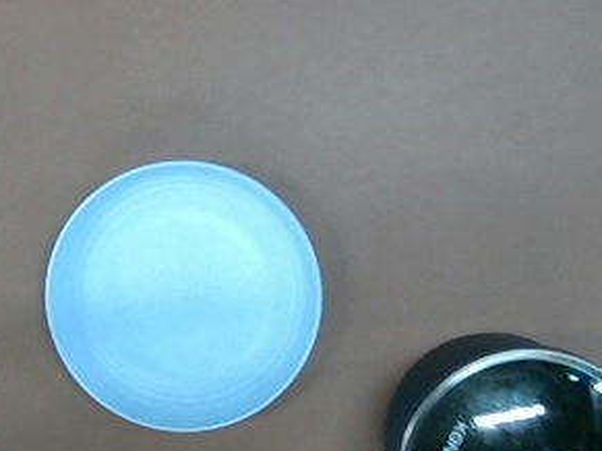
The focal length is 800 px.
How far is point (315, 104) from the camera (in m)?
0.583
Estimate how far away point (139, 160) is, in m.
0.593
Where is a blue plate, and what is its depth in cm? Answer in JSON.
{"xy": [185, 274], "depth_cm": 59.2}
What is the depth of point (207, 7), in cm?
57.0
